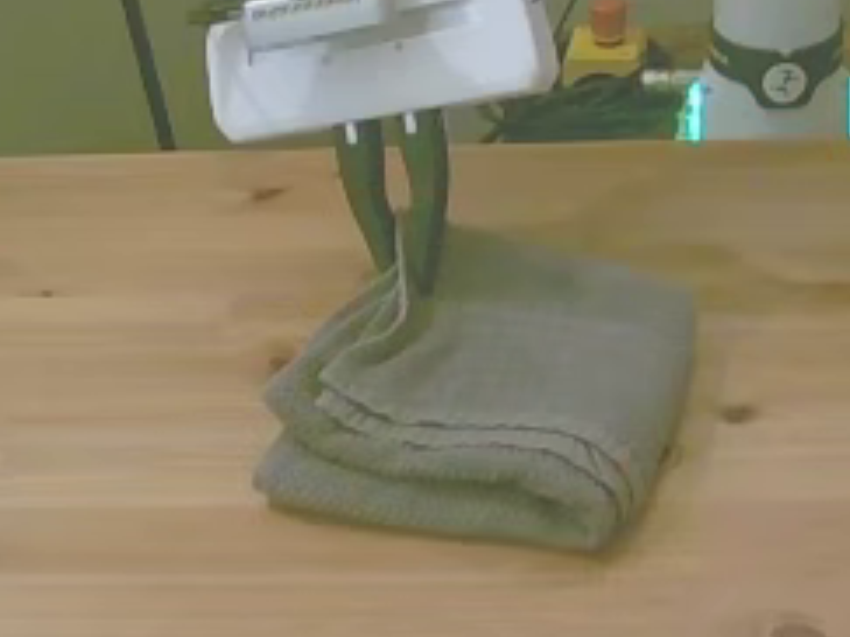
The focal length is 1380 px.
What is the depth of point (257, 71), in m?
0.772
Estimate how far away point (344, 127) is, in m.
0.766
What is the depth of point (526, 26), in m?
0.719
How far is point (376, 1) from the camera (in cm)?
74.4
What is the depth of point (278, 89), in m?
0.769
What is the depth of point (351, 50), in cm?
75.2
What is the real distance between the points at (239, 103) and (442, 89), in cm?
12.5
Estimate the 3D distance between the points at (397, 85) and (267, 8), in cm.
8.5
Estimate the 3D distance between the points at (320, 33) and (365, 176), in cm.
8.3
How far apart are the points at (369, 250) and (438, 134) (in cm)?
7.7
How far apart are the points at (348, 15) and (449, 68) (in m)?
0.068
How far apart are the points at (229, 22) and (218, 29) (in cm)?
0.7
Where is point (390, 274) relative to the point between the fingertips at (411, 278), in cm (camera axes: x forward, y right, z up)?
0.3, -1.2, 0.2
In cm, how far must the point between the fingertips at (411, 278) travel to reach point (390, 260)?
1.7
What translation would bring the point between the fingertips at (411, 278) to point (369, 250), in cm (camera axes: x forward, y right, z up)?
-0.6, -2.3, 1.6
